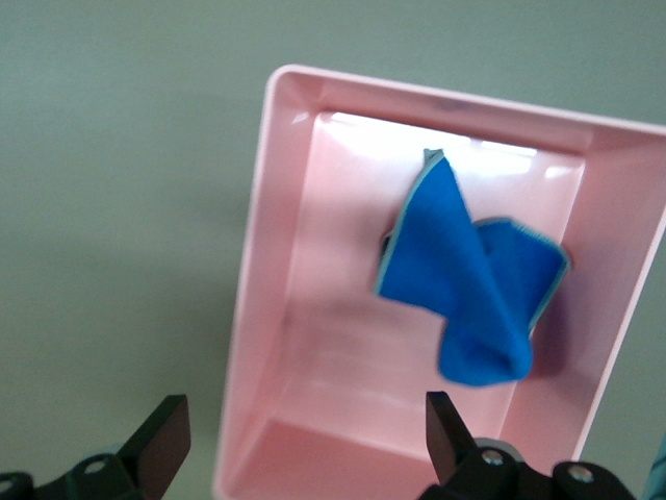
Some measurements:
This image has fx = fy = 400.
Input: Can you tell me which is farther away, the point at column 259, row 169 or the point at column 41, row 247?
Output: The point at column 41, row 247.
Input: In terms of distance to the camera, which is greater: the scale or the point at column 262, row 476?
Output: This image doesn't seem to have a scale in it.
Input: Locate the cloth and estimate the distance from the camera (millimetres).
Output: column 469, row 286, 288 mm
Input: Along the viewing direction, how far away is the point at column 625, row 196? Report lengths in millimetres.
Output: 260 mm.
